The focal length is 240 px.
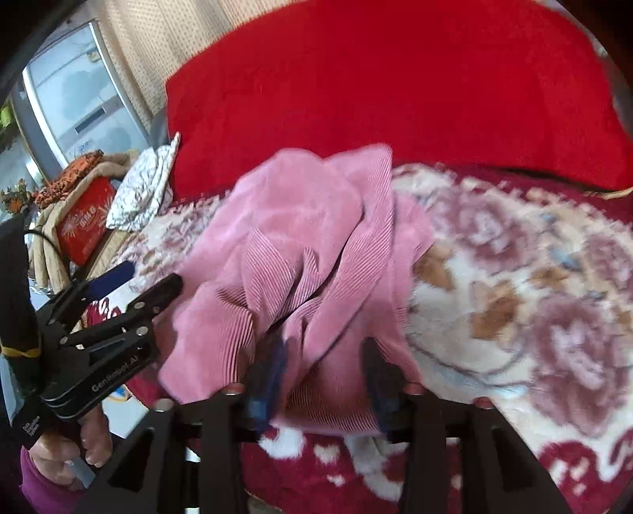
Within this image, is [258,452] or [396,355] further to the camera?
[258,452]

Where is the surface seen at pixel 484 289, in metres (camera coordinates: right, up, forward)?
(0.143, -0.011, 0.176)

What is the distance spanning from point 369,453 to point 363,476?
2.0 cm

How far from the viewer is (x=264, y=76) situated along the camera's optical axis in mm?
465

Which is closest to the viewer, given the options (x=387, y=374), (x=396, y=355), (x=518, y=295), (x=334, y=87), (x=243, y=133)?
(x=387, y=374)

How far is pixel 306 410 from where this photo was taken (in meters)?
0.128

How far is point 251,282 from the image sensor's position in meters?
0.149

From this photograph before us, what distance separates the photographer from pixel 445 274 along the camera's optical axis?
0.639 ft

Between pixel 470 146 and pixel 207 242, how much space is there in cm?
45.1

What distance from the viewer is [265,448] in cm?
16.3

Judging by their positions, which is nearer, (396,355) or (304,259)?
(396,355)

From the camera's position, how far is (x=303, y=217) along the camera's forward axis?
0.618 feet

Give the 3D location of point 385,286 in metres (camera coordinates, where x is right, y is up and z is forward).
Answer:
(0.044, -0.006, 0.160)

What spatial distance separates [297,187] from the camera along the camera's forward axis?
20.8 centimetres

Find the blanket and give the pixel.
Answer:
(533, 276)

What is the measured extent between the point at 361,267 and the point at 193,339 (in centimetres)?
11.8

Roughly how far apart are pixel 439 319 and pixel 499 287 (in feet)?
0.225

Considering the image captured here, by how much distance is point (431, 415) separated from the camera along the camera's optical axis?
0.061 meters

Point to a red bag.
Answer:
[85,225]
